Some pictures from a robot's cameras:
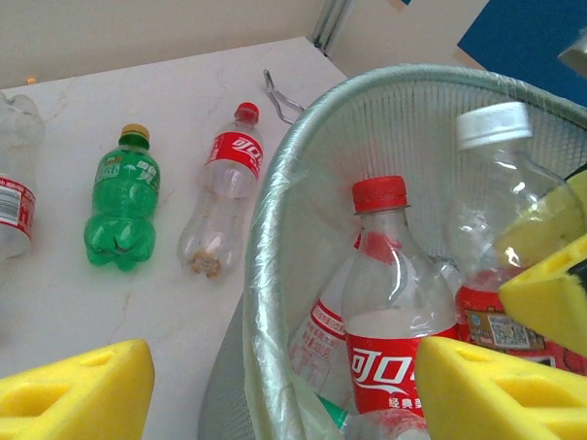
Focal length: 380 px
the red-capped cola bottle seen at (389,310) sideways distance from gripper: Right 6 cm
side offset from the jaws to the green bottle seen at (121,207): Left 14 cm
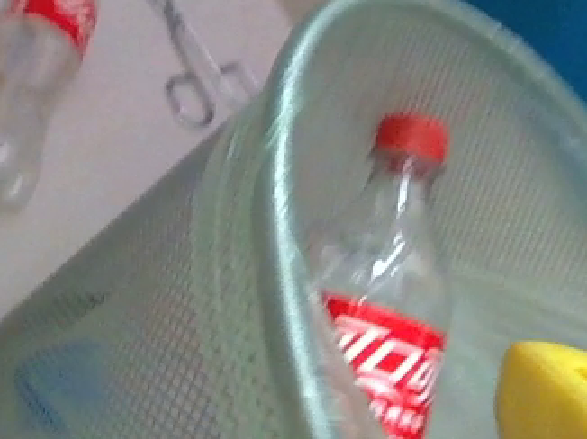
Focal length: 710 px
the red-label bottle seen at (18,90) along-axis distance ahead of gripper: 30 cm
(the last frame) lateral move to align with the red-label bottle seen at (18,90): Left 12 cm
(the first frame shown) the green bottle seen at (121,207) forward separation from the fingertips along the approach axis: 24 cm
